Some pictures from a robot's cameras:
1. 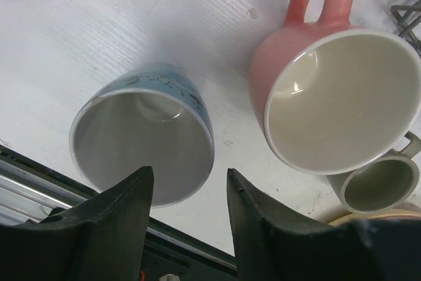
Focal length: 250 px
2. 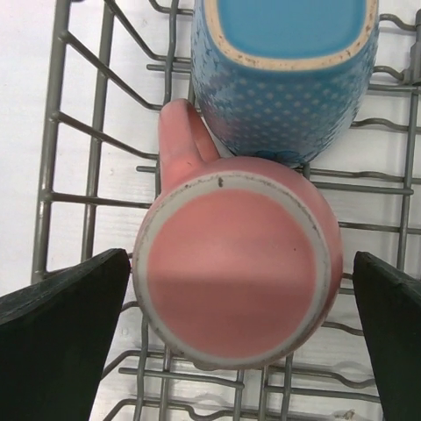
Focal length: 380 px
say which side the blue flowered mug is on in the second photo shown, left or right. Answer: Right
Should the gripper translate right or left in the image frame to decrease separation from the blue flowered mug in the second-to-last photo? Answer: Left
